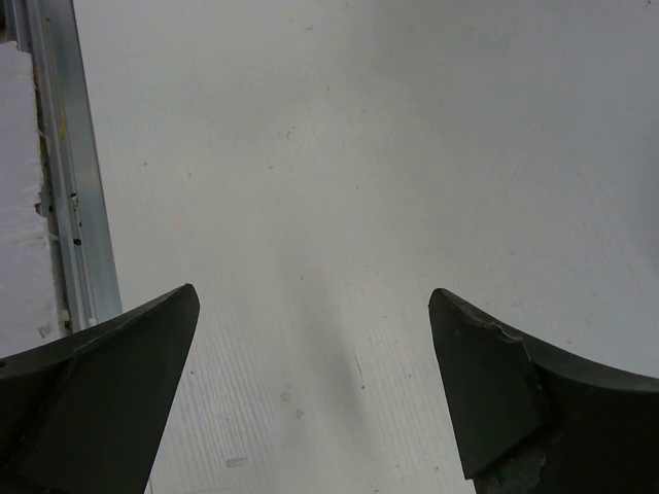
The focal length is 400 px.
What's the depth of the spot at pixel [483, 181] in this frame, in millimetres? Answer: Somewhere near 332 millimetres.
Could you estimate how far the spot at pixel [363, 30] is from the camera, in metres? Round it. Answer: Its depth is about 0.37 metres.
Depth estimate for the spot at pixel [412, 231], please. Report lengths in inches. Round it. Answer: That's 13 inches.
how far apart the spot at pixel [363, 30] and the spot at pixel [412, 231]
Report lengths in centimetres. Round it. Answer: It's about 20 centimetres.
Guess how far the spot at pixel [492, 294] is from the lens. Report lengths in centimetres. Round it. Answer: 31 centimetres.
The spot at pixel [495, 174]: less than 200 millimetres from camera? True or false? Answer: False
